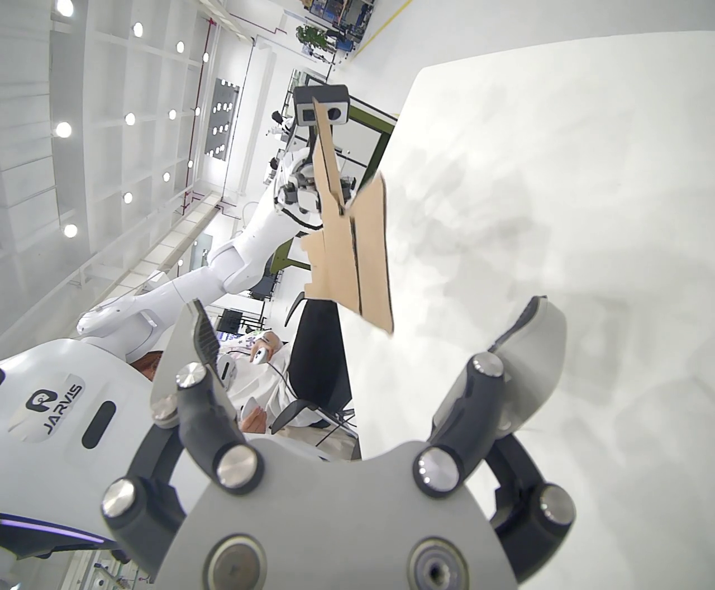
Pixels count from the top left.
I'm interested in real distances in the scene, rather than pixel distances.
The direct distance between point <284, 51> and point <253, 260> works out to 705.3 centimeters.
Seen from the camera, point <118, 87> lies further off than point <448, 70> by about 376.0 centimeters.
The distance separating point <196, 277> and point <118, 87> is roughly 614.5 centimeters.
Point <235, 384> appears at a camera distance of 96.1 centimeters.
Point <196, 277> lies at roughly 57.7 centimeters from the camera.
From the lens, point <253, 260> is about 54.7 centimeters away.
